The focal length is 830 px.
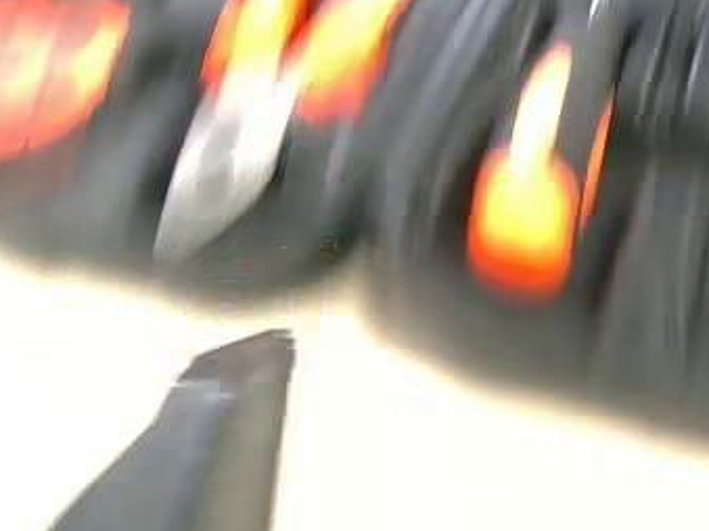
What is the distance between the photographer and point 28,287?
0.698ft

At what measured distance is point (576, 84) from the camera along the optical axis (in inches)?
7.65

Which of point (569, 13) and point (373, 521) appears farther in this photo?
point (569, 13)

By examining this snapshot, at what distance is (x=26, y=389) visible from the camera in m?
0.195

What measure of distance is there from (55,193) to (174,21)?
0.062m

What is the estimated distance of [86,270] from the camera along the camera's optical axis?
0.678 feet

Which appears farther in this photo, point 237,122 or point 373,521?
point 237,122

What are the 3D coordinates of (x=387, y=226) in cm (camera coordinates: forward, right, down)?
(17.8, 0.7, -0.8)

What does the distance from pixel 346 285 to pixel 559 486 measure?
7.0 centimetres

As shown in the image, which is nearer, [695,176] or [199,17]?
[695,176]

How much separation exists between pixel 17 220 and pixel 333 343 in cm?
7.6

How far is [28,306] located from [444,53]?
117 millimetres

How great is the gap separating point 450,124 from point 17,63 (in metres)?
0.112

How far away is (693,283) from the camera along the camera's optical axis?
0.167 meters

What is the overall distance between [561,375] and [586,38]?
3.55 inches

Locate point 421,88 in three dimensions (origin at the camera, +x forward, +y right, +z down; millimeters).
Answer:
(192, 16, -40)

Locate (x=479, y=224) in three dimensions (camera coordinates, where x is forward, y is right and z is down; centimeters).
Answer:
(17.6, 2.7, -0.9)

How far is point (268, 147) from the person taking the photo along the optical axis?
0.191 metres

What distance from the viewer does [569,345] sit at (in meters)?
0.167

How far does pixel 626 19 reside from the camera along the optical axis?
21.3 cm

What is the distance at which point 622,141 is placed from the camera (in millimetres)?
194
